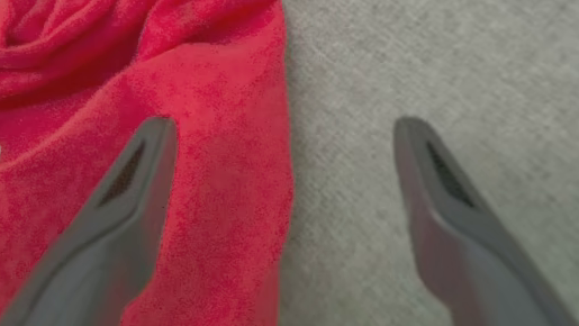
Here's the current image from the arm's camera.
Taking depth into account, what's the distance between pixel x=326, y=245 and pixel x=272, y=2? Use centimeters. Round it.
roughly 6 cm
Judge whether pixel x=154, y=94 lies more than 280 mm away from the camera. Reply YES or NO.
NO.
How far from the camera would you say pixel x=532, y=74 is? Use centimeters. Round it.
About 13 cm from the camera.
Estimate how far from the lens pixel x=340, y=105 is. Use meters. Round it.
Depth: 0.14 m.
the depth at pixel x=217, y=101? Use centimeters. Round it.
It's about 13 cm away.
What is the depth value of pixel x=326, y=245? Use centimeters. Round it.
Depth: 14 cm.
